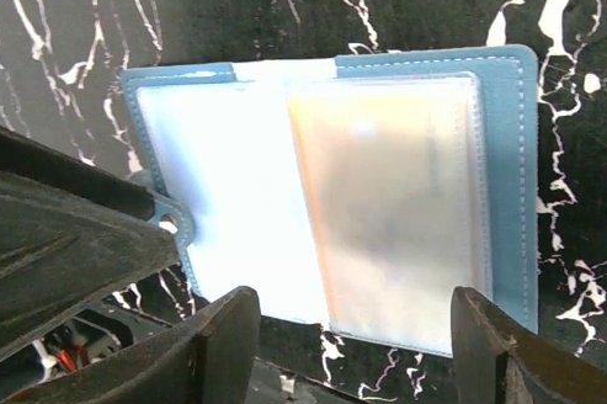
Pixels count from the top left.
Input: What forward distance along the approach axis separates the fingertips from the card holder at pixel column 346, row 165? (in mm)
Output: 48 millimetres.
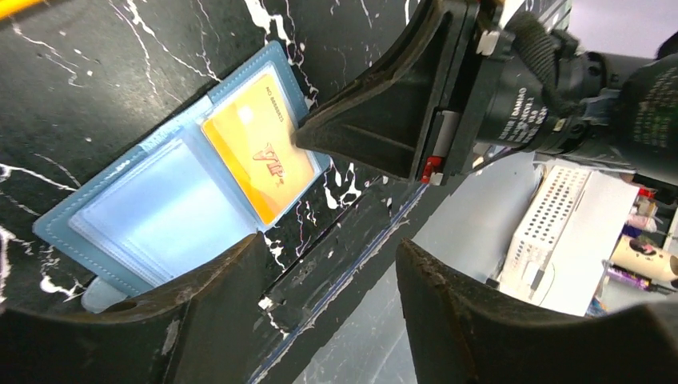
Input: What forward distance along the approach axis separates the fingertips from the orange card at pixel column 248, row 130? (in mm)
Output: 81 millimetres.
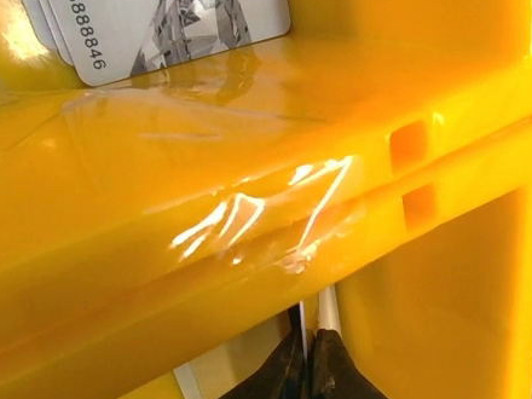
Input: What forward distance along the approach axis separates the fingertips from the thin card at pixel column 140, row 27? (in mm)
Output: 33 millimetres.
